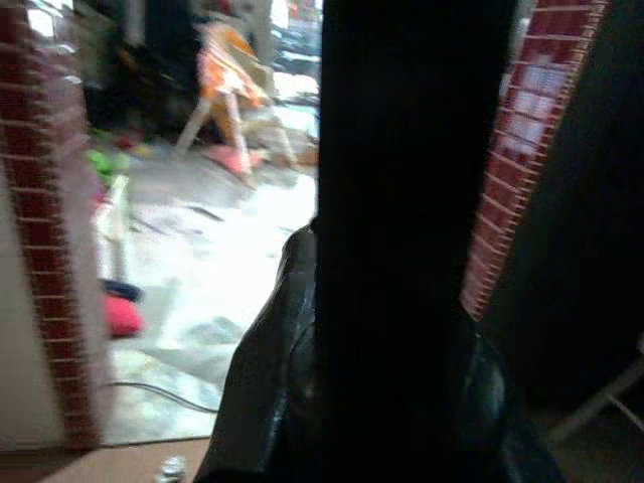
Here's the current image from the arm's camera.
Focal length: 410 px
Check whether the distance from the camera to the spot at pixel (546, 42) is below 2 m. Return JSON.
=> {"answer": true}
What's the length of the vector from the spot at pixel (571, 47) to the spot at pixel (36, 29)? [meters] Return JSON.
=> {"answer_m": 0.85}
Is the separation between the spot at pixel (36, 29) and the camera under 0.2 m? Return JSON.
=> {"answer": false}
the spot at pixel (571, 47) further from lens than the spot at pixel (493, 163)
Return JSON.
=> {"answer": false}
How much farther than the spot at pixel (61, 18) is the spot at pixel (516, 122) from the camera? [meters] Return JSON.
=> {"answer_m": 0.26}
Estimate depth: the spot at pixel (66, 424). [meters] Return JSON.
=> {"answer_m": 0.85}
